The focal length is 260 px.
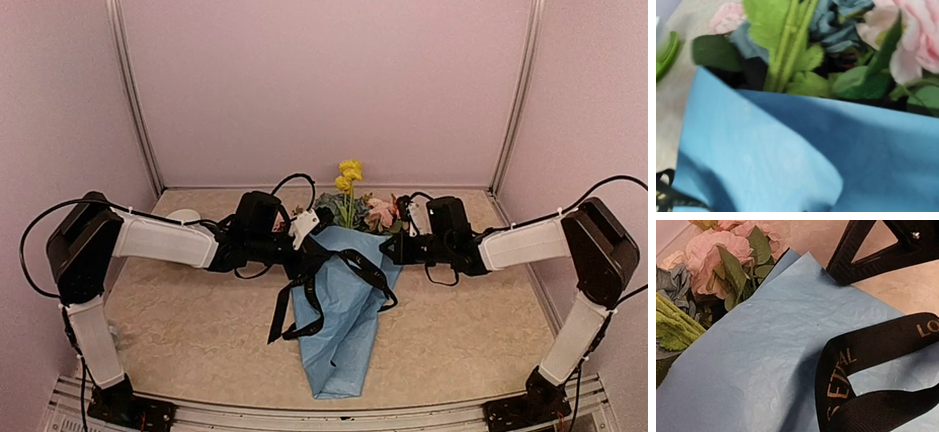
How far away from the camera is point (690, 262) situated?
0.751 ft

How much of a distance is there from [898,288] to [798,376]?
19.8cm

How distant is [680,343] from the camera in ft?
0.607

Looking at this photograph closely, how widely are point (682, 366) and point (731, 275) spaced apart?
0.392 feet

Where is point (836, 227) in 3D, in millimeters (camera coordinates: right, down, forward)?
(57, -151, 379)

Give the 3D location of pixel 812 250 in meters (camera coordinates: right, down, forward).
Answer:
(0.019, -0.105, 0.351)

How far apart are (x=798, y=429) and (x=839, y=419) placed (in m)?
0.030

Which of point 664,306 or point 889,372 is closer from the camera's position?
point 889,372

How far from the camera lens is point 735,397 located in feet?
0.431

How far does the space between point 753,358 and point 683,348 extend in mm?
76

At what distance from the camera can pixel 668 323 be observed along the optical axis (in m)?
0.168

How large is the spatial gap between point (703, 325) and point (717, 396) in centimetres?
13.0

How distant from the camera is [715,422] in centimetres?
12.7

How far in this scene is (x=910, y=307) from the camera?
268 mm

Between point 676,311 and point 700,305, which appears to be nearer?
point 676,311

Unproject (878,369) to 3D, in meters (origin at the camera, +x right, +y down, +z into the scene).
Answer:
(0.049, 0.026, 0.152)

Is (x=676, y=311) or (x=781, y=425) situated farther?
(x=676, y=311)

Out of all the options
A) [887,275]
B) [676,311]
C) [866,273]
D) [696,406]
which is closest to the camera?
[696,406]

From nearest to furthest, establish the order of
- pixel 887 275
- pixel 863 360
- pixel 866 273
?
pixel 863 360
pixel 866 273
pixel 887 275

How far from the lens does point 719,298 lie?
0.253m

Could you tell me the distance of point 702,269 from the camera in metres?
0.231

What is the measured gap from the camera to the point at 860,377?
0.148m

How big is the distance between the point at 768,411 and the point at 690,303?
14.8cm
